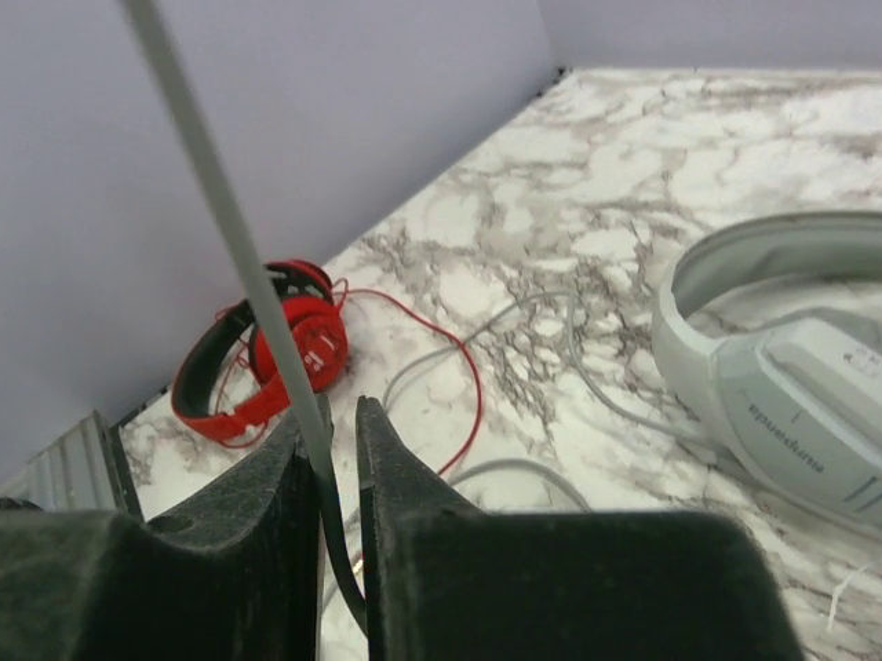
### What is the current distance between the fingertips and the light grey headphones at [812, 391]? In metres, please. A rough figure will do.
0.22

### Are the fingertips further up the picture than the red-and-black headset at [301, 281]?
no

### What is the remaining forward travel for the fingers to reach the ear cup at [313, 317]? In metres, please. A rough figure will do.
0.25

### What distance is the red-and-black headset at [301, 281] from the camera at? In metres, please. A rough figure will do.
0.56

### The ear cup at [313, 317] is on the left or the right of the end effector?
left

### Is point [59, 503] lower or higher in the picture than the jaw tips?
lower

